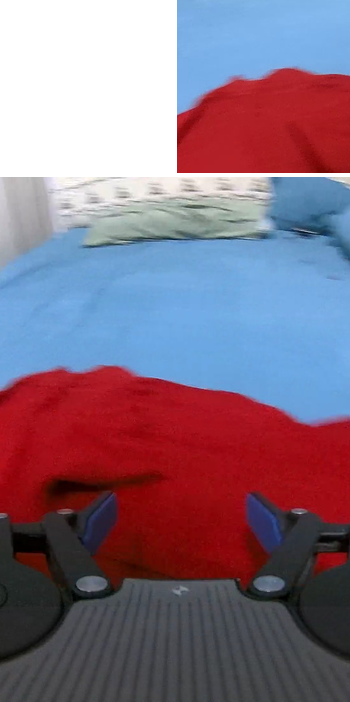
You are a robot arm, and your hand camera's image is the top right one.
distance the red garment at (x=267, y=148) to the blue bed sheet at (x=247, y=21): 280mm
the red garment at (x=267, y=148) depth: 234mm
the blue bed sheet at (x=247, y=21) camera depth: 439mm
